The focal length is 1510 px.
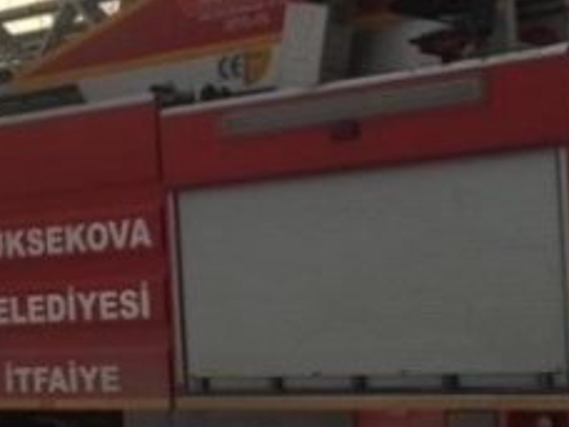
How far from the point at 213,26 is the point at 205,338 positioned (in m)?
1.72

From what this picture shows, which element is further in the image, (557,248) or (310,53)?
(310,53)

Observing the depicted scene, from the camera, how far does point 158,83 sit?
809 cm

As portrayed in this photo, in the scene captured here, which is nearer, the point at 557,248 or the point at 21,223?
the point at 557,248

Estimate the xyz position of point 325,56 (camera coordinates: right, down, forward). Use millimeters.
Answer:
(195, -760, 7432)

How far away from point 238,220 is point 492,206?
4.25 ft

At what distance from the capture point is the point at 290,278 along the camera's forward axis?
699 cm

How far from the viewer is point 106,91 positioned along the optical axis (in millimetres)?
8398

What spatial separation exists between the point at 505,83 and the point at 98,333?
2.51 m

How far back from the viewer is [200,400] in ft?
23.8

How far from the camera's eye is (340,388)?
683 cm

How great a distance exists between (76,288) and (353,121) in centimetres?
183

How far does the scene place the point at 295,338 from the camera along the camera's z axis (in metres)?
6.98

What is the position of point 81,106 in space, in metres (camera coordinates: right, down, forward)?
(-1.09, -0.58, 8.10)

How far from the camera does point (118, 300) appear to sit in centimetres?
755

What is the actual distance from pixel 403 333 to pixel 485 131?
955 mm

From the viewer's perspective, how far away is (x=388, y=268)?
22.0 ft

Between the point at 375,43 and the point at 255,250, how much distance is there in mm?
1300

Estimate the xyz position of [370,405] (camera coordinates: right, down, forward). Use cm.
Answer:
(38, 85, 672)

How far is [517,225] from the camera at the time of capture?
637cm

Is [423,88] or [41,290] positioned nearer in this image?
[423,88]
